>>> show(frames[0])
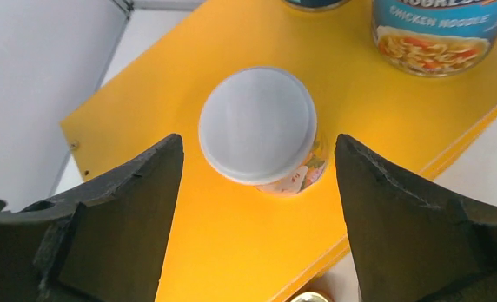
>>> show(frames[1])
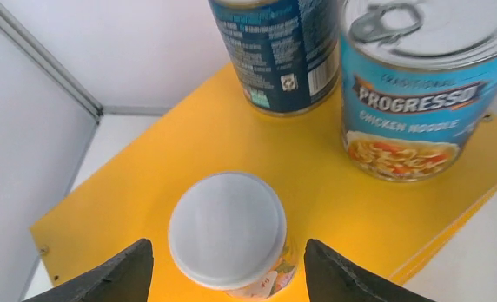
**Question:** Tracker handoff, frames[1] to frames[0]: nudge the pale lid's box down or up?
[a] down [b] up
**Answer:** b

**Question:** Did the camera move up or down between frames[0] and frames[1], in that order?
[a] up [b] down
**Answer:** a

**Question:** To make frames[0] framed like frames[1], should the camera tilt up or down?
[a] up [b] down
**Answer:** a

